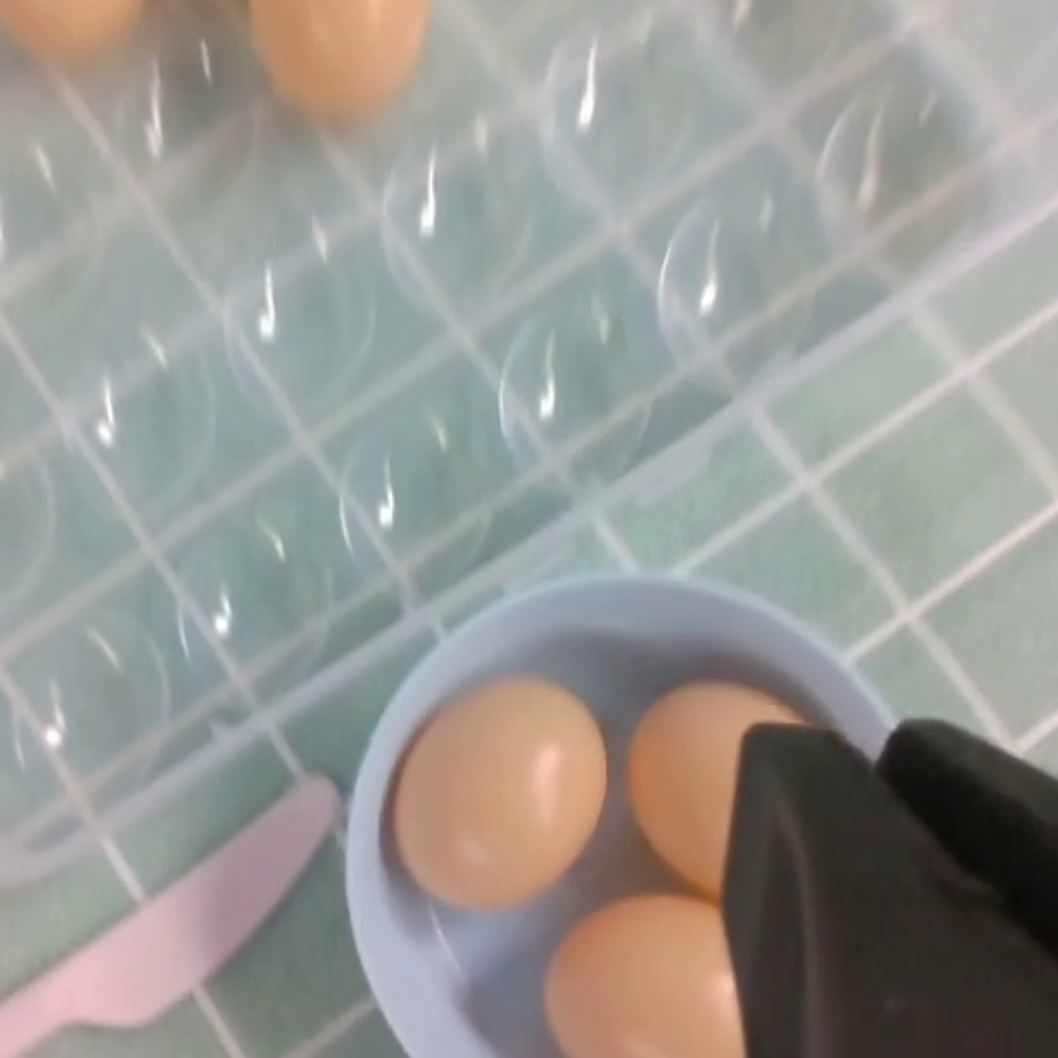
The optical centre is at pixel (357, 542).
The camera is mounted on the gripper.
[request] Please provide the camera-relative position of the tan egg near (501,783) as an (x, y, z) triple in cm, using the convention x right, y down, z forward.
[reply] (3.0, 5.1, 28.2)
